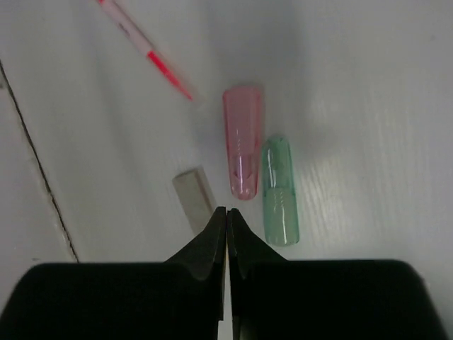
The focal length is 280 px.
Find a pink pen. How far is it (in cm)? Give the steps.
Position in the image: (241, 99)
Opposite edges: (242, 86), (242, 199)
Span in the image = 199 - 86 = 113 px
Actual span ≈ 8.4 cm
Distance from the camera = focal length · actual span / span in the image = 280 · 8.4 / 113 = 20.8 cm
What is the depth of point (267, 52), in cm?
19.4
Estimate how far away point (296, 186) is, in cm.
21.5
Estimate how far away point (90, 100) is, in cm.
22.7
